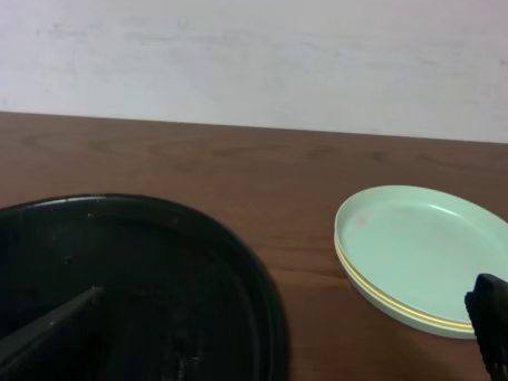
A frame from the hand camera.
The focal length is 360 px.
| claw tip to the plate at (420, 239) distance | 12.0 inches |
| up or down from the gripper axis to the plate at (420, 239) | down |
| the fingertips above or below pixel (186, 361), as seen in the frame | above |
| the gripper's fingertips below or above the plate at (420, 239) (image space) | below |
